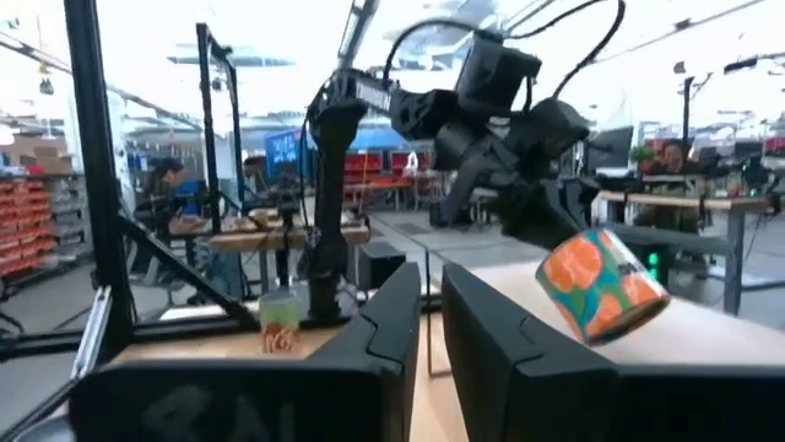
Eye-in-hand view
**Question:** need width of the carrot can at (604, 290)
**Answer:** Approx. 6.0 cm.

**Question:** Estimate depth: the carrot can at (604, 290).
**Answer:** Approx. 24.7 cm.

